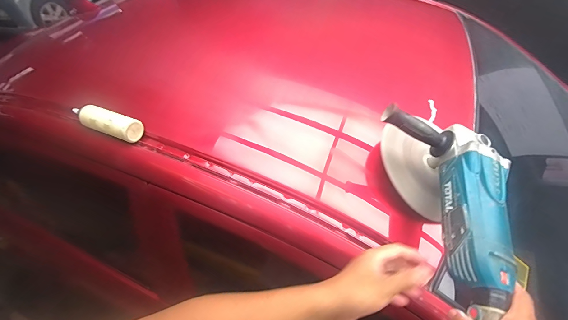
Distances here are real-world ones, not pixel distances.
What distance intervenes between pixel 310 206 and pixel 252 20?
105.4 centimetres

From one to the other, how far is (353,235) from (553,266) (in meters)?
1.377

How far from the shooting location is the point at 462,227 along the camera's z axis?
415 millimetres

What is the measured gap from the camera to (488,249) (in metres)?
0.383

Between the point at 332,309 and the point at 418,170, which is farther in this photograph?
the point at 418,170

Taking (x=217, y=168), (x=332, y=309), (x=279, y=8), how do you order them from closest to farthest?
(x=332, y=309) → (x=217, y=168) → (x=279, y=8)

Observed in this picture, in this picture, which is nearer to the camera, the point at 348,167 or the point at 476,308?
the point at 476,308

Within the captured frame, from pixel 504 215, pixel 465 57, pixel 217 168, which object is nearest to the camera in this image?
pixel 504 215

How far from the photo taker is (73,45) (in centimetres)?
131.6

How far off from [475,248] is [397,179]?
7.82 inches

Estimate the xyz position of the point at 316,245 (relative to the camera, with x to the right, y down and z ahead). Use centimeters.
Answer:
(6.4, 16.6, 56.1)

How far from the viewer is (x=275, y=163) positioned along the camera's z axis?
1.320 meters

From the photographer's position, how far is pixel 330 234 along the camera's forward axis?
0.558m

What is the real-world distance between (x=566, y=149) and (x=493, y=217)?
1490 millimetres

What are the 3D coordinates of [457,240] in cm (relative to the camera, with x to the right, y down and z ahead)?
(24.6, 11.4, 41.5)

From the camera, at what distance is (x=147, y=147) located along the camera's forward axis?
678mm

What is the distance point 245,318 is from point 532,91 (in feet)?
6.143

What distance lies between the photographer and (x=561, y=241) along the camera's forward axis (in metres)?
1.346

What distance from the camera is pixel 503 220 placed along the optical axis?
41.6 cm

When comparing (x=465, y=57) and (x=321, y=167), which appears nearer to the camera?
(x=465, y=57)

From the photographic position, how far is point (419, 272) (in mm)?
360

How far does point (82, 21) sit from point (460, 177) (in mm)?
1547

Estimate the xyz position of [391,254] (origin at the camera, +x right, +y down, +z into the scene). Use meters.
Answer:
(0.153, 0.136, 0.416)
